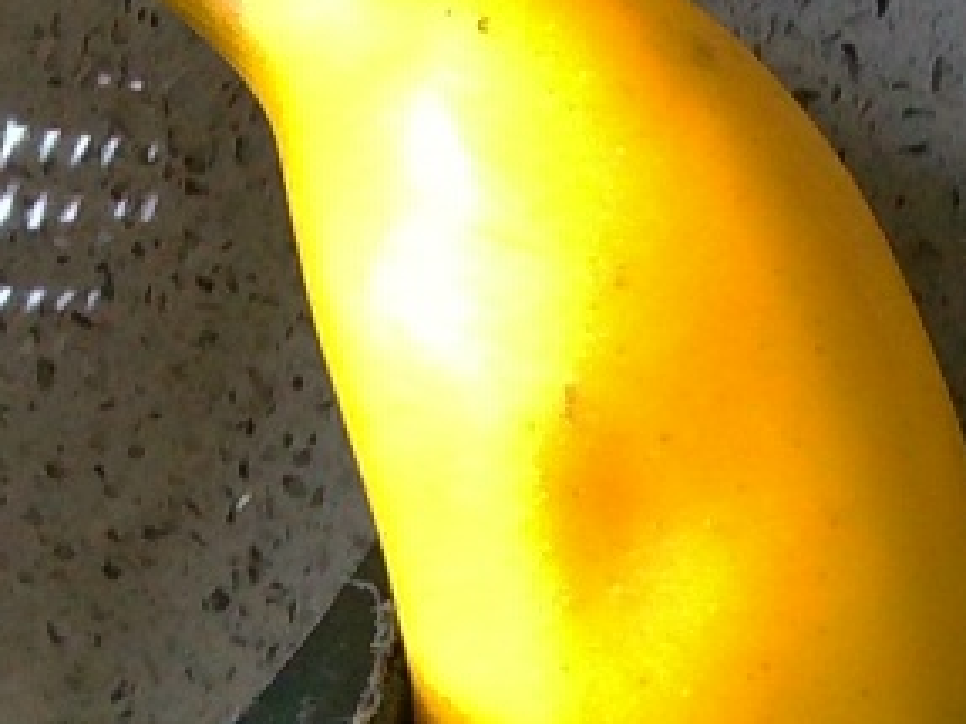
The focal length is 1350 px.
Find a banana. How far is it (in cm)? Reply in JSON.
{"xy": [647, 409], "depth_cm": 7.2}
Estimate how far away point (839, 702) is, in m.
0.070
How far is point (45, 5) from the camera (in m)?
0.136
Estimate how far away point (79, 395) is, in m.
0.136
